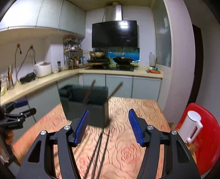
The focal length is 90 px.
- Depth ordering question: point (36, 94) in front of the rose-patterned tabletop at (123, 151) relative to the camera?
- Nope.
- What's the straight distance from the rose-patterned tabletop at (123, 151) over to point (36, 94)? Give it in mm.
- 841 millimetres.
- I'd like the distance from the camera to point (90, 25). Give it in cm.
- 141.9 centimetres.
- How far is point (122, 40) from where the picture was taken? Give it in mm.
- 1294 millimetres.
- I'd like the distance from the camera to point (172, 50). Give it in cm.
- 58.6 centimetres.
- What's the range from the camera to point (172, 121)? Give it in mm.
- 806 millimetres.
